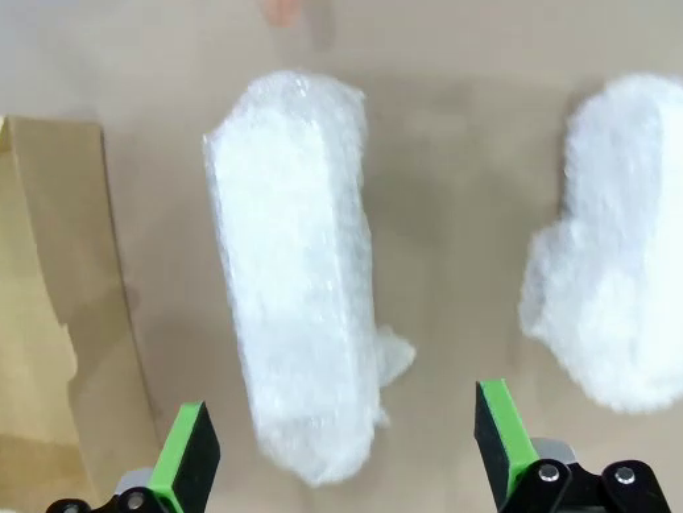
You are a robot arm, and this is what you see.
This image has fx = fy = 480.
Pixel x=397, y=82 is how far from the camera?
Around 9.9 inches.
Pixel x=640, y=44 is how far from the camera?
Around 9.2 inches.
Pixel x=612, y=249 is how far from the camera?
Around 7.5 inches.
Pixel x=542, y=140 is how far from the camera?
Around 9.8 inches.
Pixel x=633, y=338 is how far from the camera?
Around 7.2 inches.
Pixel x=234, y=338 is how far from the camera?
Around 11.1 inches.
